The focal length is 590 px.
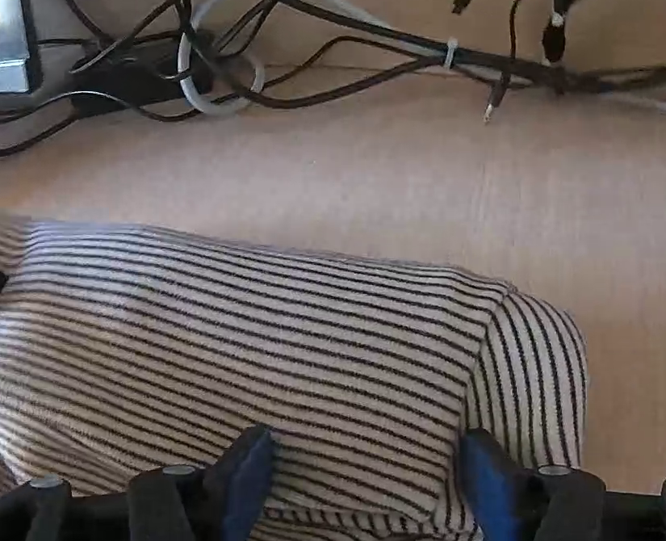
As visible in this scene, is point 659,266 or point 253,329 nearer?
point 253,329

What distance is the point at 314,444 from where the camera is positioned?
130 mm

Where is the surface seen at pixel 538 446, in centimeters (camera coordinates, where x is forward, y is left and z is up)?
(12.2, -4.5, -3.9)

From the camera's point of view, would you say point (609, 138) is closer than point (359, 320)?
No

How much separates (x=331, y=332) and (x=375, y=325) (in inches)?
0.41

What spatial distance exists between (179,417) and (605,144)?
0.30m

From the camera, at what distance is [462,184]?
30.6 cm

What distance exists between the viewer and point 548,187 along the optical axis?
0.30 m

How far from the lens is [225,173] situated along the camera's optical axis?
33.2 centimetres

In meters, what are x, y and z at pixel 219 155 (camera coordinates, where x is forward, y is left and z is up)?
(0.349, 0.067, 0.069)

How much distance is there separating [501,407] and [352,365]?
0.04 metres

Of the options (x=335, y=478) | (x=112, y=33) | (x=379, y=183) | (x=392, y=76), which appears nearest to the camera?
(x=335, y=478)

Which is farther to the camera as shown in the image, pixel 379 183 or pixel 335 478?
pixel 379 183

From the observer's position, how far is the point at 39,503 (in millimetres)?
79

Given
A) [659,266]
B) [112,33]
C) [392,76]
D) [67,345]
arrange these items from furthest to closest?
1. [112,33]
2. [392,76]
3. [659,266]
4. [67,345]

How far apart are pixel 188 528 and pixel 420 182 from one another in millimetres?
256

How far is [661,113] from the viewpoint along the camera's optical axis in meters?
0.36

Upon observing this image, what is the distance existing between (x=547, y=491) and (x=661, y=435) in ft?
0.41

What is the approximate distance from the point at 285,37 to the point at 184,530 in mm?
385

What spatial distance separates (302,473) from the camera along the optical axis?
0.420 ft

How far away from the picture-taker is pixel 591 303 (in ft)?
0.77

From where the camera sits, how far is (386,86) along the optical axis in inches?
15.30

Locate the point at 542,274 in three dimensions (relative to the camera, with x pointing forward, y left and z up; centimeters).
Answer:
(25.1, -9.1, -0.1)
